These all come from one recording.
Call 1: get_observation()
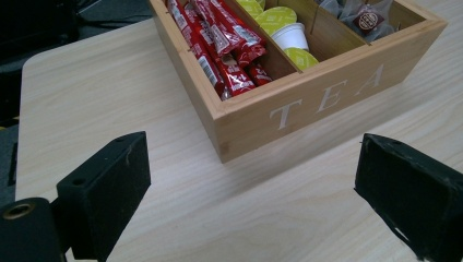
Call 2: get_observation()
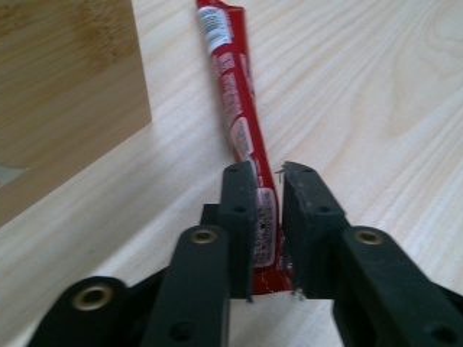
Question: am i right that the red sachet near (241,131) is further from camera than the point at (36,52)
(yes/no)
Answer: Yes

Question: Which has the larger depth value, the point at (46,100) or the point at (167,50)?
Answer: The point at (167,50)

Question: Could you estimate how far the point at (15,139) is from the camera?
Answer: 8.7 cm

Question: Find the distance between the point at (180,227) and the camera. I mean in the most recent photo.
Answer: 11.5 cm

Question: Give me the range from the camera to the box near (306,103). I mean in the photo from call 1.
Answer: 20.8 cm

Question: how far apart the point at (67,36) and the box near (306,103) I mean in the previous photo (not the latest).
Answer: 168.8 cm

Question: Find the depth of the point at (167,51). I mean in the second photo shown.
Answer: 15.1 cm

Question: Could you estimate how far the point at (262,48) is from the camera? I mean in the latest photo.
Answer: 15.9 cm

